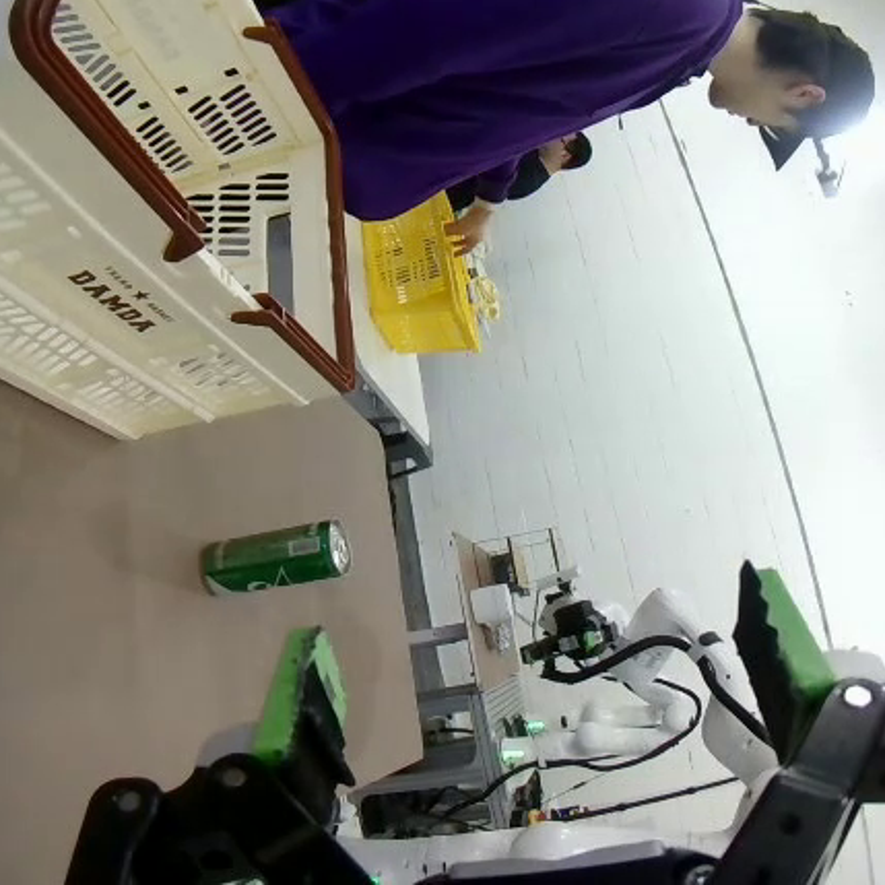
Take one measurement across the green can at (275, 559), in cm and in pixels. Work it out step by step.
True span ~ 4.6 cm
Opposite edges: (270, 533), (280, 584)
Span in pixels = sqrt((280 - 270)**2 + (584 - 533)**2) = 52 px
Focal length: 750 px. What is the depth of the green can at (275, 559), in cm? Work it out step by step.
Distance = focal length * true span / span in pixels = 750 * 4.6 / 52 = 66.3 cm
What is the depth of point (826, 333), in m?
4.132
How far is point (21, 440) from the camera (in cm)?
42.9
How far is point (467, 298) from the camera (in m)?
1.605
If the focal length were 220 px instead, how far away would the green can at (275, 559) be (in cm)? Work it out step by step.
Distance = focal length * true span / span in pixels = 220 * 4.6 / 52 = 19.5 cm
